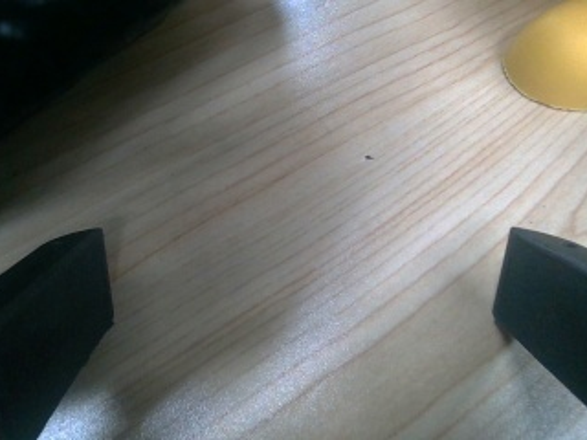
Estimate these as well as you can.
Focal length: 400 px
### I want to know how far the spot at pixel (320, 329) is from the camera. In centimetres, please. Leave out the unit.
9.8

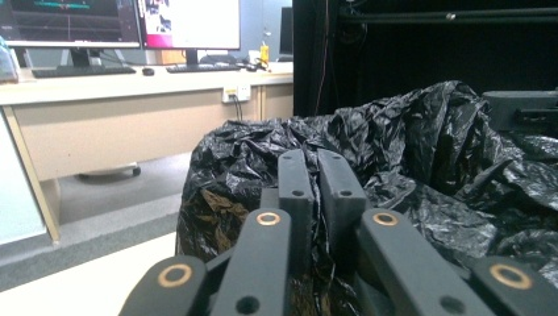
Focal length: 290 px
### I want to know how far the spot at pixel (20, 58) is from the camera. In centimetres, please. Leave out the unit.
167.9

